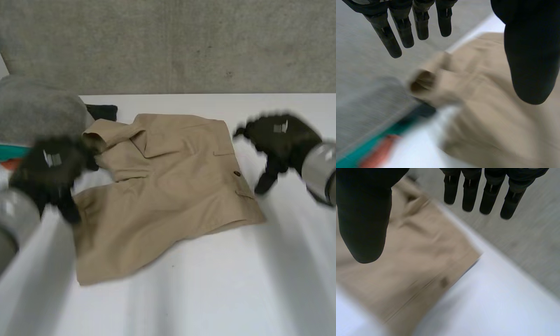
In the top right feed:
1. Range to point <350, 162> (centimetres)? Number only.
29
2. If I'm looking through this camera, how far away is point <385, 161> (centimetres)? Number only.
33
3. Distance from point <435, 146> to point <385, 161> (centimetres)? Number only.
14
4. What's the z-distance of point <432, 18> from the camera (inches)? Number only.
28
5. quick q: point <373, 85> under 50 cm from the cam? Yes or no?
yes
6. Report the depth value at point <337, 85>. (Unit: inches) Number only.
24
